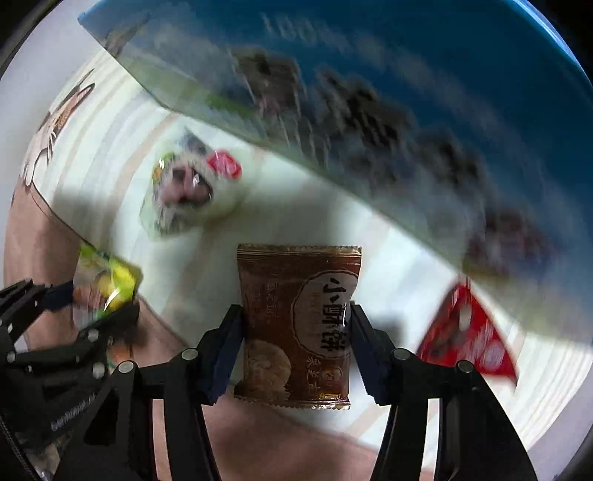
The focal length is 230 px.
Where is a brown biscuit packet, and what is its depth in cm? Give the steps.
Pixel: (297, 293)
Edge pixels: (246, 325), (349, 328)
Size in pixels = √((349 − 246)² + (328 − 325)²) = 103 px
True size ≈ 4.5 cm
Distance from the camera = focal length × true size ÷ size in pixels = 230 × 4.5 ÷ 103 = 10.0 cm
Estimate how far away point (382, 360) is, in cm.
6.5
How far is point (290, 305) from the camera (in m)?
0.094
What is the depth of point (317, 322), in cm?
9.3
